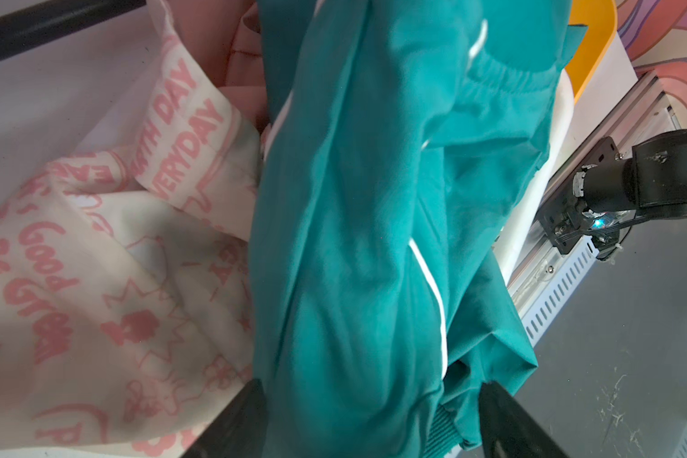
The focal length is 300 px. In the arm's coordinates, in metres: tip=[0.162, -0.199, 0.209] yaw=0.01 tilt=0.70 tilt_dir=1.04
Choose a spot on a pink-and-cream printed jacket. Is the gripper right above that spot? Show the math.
Pink-and-cream printed jacket: pixel (74, 265)
Going straight down, the gripper lands at: (283, 309)
Gap right in the image ≈ -0.093 m
Gap up in the image ≈ 0.039 m
Image right, in the arm's axes = (cos(yaw), sin(yaw)) = (cos(0.01), sin(0.01)) = (1.000, 0.010)
Image up, in the arm's axes = (-sin(yaw), cos(yaw)) = (-0.010, 1.000)
Move = gap right · image right + gap up · image up = -0.093 · (1.000, 0.010) + 0.039 · (-0.010, 1.000) = (-0.093, 0.038) m
New position = tip + move = (0.162, -0.199) + (-0.093, 0.038) = (0.069, -0.161) m
Length of the move = √((-0.093)² + 0.038²) = 0.100 m
Lined up (within 0.02 m)? 0.100 ≥ 0.02, so no
